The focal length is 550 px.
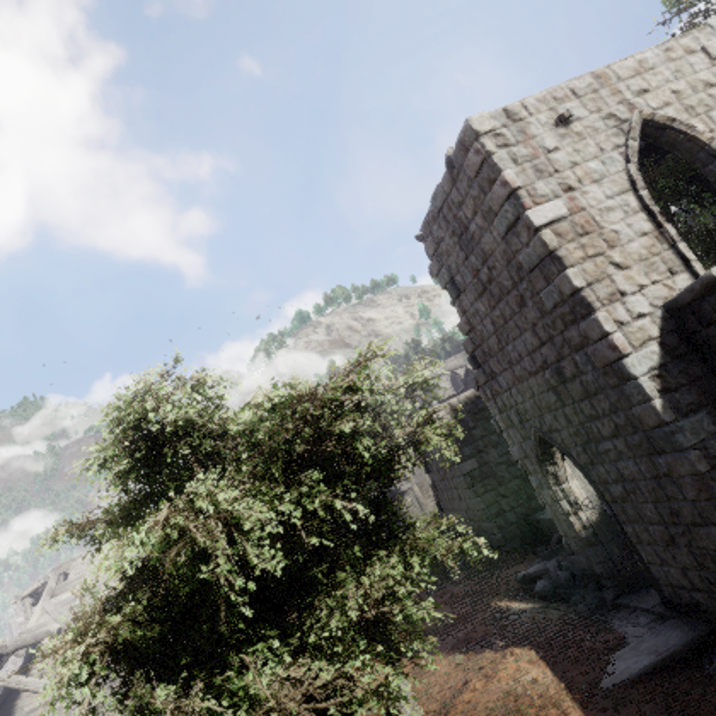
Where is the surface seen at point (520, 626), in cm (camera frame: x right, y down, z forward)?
(355, 598, 1271)

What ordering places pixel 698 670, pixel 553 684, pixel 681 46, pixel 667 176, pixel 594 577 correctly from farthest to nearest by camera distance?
pixel 594 577 > pixel 667 176 > pixel 681 46 > pixel 553 684 > pixel 698 670

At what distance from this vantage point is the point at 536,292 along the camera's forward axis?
10646 mm

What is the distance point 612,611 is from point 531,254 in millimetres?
8237

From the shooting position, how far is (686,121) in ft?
34.9

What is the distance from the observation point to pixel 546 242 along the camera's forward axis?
9663 mm

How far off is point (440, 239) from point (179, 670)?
33.5ft

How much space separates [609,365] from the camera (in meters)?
9.67

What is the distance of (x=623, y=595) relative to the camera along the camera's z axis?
42.7 feet

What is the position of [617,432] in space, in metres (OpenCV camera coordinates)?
(4.57, 1.31, 10.28)

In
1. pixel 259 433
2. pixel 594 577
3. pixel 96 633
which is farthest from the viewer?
pixel 594 577

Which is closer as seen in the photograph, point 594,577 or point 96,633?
point 96,633

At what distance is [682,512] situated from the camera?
9.66 meters

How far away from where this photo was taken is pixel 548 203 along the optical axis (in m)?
9.84

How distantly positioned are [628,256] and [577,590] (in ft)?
28.1

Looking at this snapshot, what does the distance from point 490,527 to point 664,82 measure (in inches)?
535

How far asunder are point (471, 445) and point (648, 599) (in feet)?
25.9

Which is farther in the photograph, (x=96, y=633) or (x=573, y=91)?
(x=573, y=91)

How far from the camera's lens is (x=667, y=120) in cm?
1064

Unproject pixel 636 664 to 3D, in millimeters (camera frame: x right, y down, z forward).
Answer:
(4774, 5310, 10113)

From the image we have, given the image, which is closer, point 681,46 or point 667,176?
point 681,46

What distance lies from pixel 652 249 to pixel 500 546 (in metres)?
12.1

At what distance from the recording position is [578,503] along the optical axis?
43.8 ft
